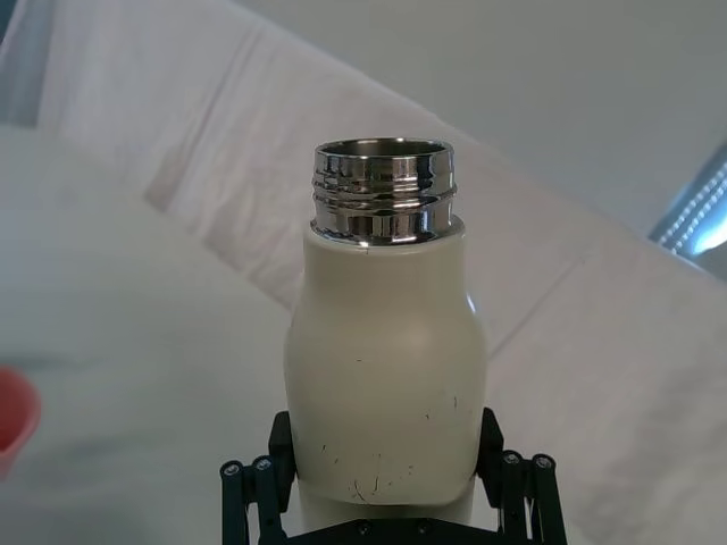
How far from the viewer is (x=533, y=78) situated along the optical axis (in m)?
0.652

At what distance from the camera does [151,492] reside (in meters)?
0.278

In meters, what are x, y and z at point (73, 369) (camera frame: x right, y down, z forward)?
(-0.218, 0.067, 0.328)

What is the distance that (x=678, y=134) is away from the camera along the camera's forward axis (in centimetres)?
64.0

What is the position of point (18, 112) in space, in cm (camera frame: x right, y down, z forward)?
(-63.2, -30.2, 80.4)

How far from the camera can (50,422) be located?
283 mm

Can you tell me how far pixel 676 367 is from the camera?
1.639 feet

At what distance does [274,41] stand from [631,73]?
50.6cm

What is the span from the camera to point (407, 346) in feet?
0.414

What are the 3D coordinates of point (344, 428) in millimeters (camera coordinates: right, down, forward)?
(-7, 45, 135)

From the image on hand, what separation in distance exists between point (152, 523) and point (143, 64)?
0.700m

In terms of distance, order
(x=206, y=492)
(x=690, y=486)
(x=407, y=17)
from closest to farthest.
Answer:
1. (x=206, y=492)
2. (x=690, y=486)
3. (x=407, y=17)

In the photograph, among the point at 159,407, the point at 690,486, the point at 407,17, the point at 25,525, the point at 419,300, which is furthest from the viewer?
the point at 407,17

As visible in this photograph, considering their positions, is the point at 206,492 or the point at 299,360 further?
the point at 206,492

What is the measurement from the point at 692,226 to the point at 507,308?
347mm

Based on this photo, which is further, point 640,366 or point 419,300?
point 640,366

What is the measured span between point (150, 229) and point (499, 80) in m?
0.538

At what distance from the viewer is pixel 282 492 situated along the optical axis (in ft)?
0.488

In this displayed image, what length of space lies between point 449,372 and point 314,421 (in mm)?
45

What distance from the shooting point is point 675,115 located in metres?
0.633

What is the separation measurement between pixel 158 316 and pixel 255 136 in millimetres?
329

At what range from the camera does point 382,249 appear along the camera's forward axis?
4.69 inches

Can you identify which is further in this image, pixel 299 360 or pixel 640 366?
pixel 640 366
